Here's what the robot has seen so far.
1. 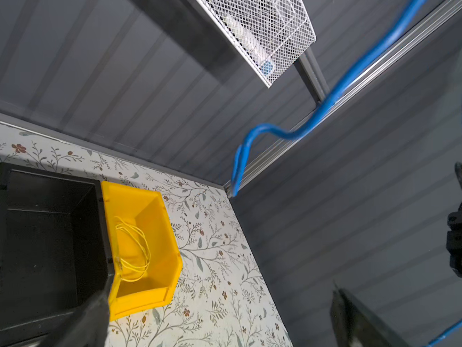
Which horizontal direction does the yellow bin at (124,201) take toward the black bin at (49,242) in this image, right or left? left
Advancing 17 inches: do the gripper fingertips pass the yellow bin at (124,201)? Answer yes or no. yes
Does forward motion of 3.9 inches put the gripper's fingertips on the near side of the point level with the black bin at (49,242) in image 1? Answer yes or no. yes
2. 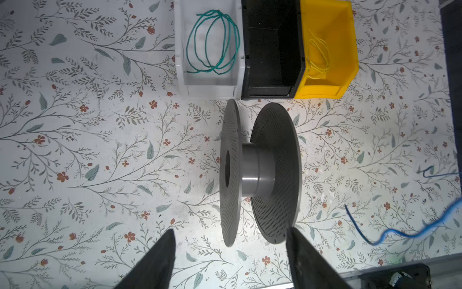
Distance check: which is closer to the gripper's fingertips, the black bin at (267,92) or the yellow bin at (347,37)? the black bin
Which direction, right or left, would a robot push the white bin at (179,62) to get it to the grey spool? right
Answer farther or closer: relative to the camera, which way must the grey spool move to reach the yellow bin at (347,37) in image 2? farther
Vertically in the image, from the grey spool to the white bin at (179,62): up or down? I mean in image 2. up
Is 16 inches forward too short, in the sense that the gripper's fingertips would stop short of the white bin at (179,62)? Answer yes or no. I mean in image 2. no
